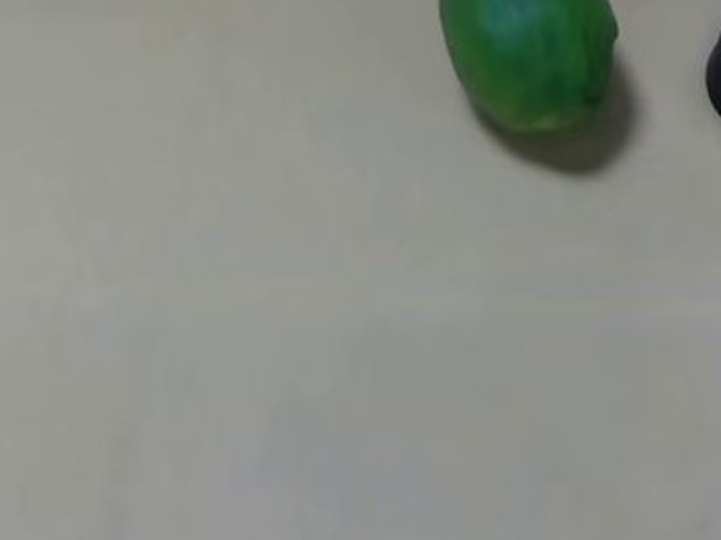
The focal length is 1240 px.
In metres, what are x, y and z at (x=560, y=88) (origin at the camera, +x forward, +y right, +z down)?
(0.416, 0.067, -0.060)

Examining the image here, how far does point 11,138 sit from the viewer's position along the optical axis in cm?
49.3

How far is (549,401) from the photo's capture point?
39.9 centimetres

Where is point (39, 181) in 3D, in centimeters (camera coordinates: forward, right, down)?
(47.7, -12.0, -3.3)

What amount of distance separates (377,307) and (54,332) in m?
0.111

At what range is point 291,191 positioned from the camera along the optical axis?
0.466 m

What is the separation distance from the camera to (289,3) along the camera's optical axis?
1.752 feet

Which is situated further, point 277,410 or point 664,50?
point 664,50

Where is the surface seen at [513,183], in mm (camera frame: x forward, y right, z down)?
(461, 57, -32)

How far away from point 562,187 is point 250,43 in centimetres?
14.7

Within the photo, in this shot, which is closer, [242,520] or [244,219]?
[242,520]

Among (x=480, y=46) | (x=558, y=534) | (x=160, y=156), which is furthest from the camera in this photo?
(x=160, y=156)

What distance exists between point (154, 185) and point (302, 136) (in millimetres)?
59

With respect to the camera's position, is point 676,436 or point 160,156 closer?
point 676,436

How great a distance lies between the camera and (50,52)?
1.716 feet

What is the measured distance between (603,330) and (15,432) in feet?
0.643

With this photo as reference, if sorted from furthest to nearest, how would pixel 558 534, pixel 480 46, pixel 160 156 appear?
pixel 160 156, pixel 480 46, pixel 558 534

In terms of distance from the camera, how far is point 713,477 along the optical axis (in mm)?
377

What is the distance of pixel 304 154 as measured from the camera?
18.80 inches

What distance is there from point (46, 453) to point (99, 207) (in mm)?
105

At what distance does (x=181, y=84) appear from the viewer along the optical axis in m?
0.506

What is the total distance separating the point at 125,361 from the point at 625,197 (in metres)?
0.188

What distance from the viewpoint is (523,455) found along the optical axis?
38.8 centimetres
